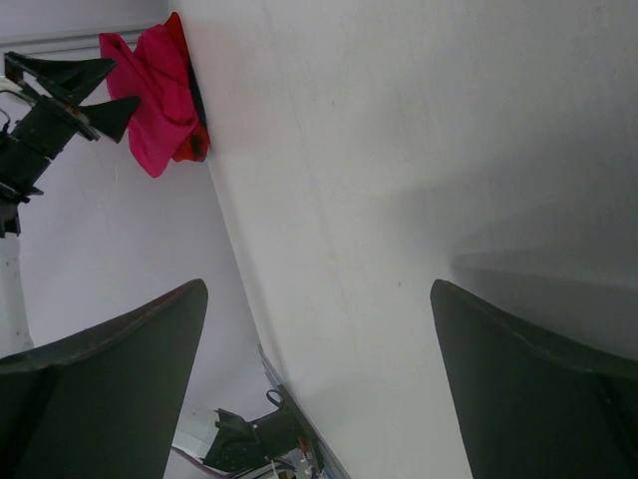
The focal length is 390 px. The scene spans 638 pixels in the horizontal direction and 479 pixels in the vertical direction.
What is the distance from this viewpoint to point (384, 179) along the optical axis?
178mm

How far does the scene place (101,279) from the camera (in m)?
0.81

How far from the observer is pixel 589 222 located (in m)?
0.10

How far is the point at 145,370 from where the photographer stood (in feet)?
0.32

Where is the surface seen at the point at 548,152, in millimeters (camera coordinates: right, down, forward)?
(59, -22, 99)

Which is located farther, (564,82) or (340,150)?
(340,150)

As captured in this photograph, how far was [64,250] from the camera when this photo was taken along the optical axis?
2.554ft

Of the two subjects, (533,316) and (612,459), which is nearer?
(612,459)

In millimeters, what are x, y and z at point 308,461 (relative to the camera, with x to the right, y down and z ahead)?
(-17, 327, 552)

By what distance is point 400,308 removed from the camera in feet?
0.65

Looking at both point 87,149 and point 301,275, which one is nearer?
point 301,275

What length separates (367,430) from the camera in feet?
1.02

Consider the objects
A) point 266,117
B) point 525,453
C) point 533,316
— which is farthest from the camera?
point 266,117

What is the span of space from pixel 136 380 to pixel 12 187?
0.56 metres

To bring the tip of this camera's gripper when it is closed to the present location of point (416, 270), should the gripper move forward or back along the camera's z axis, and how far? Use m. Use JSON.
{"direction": "forward", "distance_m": 0.026}

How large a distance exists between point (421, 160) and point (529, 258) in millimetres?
55

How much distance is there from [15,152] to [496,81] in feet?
1.98

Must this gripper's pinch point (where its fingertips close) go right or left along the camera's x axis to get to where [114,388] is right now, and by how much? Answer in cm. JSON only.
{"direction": "left", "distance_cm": 4.4}

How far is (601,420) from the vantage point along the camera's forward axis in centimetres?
5.9

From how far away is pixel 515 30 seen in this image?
0.324 feet

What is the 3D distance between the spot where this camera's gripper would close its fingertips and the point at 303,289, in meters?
0.22

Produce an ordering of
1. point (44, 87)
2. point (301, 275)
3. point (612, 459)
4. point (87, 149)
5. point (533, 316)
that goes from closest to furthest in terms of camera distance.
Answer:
point (612, 459) → point (533, 316) → point (301, 275) → point (44, 87) → point (87, 149)

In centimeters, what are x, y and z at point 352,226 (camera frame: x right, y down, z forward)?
(1.9, -0.6, 22.5)

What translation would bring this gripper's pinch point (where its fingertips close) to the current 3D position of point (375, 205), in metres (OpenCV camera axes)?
(0.029, -0.033, 0.044)

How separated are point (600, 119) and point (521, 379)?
0.197 ft

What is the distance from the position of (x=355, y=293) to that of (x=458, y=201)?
0.417ft

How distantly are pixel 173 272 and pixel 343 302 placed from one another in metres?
0.68
